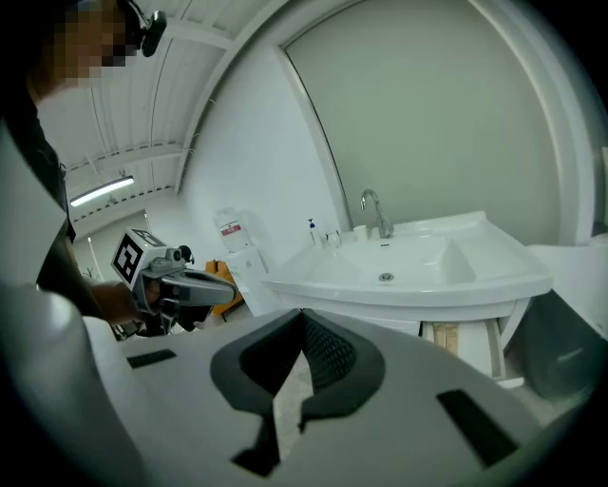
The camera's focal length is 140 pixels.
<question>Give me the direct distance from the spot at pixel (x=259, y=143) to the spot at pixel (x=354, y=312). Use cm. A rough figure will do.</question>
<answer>around 129cm</answer>
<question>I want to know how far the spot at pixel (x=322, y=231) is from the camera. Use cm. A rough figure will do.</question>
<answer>around 97cm</answer>
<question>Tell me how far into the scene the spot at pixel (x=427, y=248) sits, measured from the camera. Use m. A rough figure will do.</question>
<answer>around 0.52m</answer>
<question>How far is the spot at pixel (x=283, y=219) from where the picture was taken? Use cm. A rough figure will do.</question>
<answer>around 115cm</answer>
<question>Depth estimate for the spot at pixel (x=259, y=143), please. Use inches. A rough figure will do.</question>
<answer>around 40in</answer>
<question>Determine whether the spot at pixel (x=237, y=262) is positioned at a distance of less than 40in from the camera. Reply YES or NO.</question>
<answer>NO</answer>
